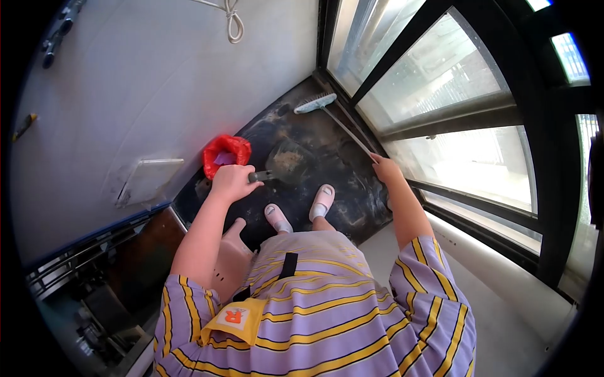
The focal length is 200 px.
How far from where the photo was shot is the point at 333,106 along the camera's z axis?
3.965ft

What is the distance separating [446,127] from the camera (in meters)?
0.469

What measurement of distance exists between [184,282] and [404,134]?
0.927m

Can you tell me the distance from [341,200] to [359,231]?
11.10 inches

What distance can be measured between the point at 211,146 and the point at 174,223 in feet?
3.073

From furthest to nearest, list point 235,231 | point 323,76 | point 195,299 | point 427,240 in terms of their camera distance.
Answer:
point 235,231, point 323,76, point 427,240, point 195,299

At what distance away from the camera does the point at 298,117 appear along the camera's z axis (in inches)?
50.38

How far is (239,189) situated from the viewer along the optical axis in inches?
17.89

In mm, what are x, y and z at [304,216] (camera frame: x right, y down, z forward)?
(-22, 255, 1362)

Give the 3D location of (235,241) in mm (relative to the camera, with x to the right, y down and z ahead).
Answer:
(-455, 388, 1130)

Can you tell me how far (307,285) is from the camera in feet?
0.984

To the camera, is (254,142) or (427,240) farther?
(254,142)

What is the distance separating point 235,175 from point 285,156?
0.857m

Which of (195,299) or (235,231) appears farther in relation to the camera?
(235,231)

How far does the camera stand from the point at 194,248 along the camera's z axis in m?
0.305

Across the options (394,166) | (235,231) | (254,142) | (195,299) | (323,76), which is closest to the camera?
(195,299)

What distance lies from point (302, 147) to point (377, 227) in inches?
31.88

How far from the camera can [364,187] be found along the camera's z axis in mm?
1345

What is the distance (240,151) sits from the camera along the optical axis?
1046 mm

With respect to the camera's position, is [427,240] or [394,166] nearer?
[427,240]

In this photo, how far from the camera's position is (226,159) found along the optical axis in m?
1.210

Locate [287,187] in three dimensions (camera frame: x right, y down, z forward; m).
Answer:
(-0.142, 0.048, 1.361)

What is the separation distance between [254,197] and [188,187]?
564 millimetres
